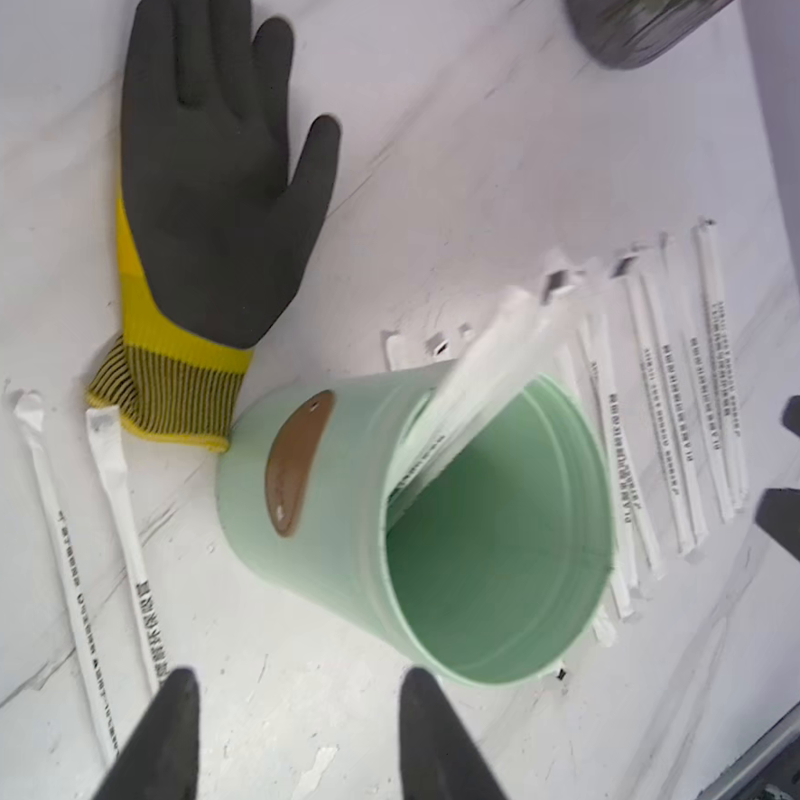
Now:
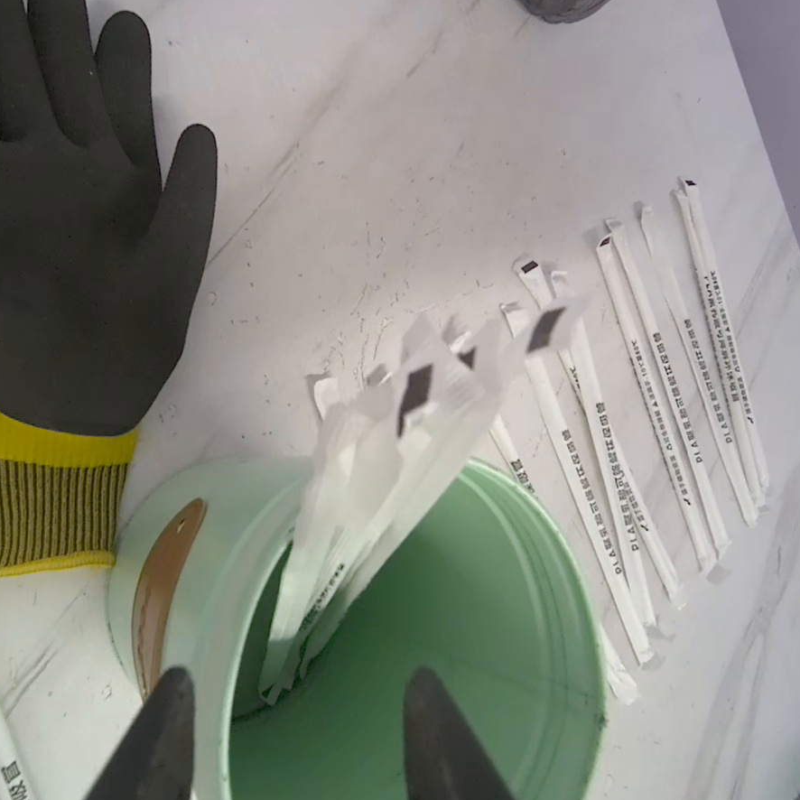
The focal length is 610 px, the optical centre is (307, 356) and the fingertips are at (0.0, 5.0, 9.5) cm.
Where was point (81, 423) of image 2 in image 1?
[218, 335]
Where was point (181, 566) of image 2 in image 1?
[323, 429]
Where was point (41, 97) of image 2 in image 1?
[213, 77]
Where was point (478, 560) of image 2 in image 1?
[522, 464]
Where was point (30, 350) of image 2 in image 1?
[188, 272]
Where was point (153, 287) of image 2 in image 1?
[281, 238]
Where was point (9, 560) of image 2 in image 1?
[157, 429]
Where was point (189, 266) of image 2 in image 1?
[309, 226]
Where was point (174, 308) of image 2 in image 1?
[294, 257]
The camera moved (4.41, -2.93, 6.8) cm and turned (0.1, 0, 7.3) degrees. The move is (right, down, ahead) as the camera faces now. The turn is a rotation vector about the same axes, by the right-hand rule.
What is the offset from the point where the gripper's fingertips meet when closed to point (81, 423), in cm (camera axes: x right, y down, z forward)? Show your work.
Match in image 1: (218, 335)
Lens distortion: small
Corrected for the turn = (218, 335) rotated by (-0.1, 0, -7.3) degrees = (216, 348)
Parallax in x = 216 − 81 = 135 px
Pixels from centre = 216 − 307 = -91 px
Depth = (focal length × move right − pixels from centre × move ahead) ÷ parallax = (610 × 4.41 − (-91) × 6.8) ÷ 135 = (2690.1 − (-618.8)) ÷ 135 = 3308.9 ÷ 135 = 24.5 cm
Right of the camera ≈ -9.1 cm
Down from the camera ≈ 2.5 cm
Offset = (right, down, depth) − fingertips = (-9.1, 2.5, 24.5) − (0.0, 5.0, 9.5) = (-9.1, -2.5, 15.0) cm
Between the fingers? no
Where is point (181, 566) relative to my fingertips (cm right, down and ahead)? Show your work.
Match in image 1: (323, 429)
Lens distortion: small
Corrected for the turn = (323, 429) rotated by (-0.1, 0, -7.3) degrees = (332, 427)
Parallax in x = 332 − 181 = 151 px
Pixels from centre = 332 − 307 = 25 px
Depth = (focal length × move right − pixels from centre × move ahead) ÷ parallax = (610 × 4.41 − 25 × 6.8) ÷ 151 = (2690.1 − 170) ÷ 151 = 2520.1 ÷ 151 = 16.7 cm
Right of the camera ≈ -3.4 cm
Down from the camera ≈ 5.4 cm
Offset = (right, down, depth) − fingertips = (-3.4, 5.4, 16.7) − (0.0, 5.0, 9.5) = (-3.4, 0.4, 7.2) cm
Between the fingers? no
